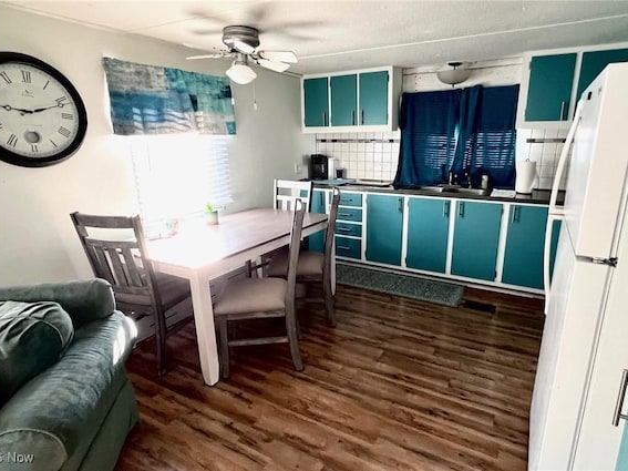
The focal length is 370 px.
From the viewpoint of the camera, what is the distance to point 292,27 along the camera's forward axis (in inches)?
93.1

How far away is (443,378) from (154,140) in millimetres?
2598

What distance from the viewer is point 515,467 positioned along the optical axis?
1.60 meters

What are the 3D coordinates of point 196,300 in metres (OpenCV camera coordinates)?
(-0.65, 0.37, 2.07)

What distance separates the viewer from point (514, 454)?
1660 millimetres

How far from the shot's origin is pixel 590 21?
2222 mm

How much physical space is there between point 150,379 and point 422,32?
290cm

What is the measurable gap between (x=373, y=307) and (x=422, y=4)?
87.4 inches

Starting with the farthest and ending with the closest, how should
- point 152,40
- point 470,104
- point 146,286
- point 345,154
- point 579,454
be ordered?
point 345,154 → point 470,104 → point 152,40 → point 146,286 → point 579,454

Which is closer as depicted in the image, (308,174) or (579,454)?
(579,454)

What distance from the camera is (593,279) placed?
102 centimetres

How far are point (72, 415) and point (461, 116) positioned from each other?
12.1 feet

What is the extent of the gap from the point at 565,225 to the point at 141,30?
9.00ft

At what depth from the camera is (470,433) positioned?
5.87 feet

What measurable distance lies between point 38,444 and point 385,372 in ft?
5.74

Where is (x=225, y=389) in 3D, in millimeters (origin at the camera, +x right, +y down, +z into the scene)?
(-522, 912, 2186)

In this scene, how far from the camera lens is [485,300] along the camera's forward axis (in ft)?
10.5

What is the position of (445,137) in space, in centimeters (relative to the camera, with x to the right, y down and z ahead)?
(138, -101, 376)

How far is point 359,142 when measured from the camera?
14.1 feet

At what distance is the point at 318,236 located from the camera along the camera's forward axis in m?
4.17

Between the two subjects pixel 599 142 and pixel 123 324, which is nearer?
pixel 599 142

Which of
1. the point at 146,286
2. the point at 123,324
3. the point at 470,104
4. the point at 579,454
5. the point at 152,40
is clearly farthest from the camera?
the point at 470,104
